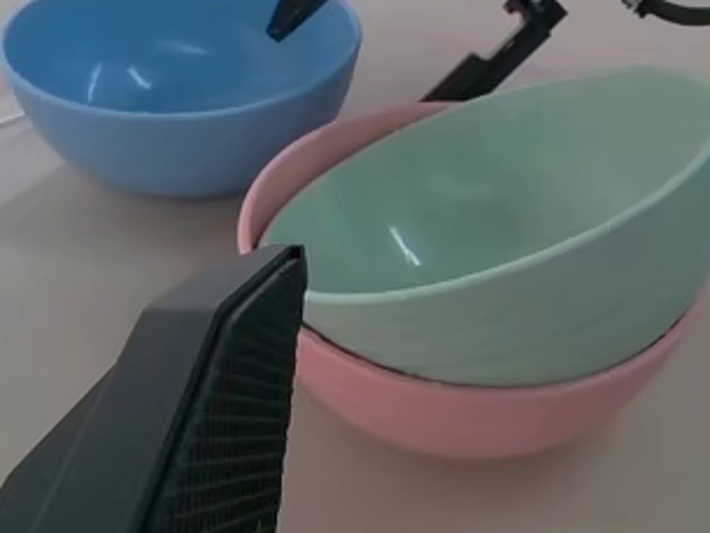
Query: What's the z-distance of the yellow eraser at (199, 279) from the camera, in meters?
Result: Can't see any yellow eraser
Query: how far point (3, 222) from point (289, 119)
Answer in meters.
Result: 0.113
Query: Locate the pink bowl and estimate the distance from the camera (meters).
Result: (487, 401), 0.213 m
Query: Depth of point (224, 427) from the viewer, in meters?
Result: 0.075
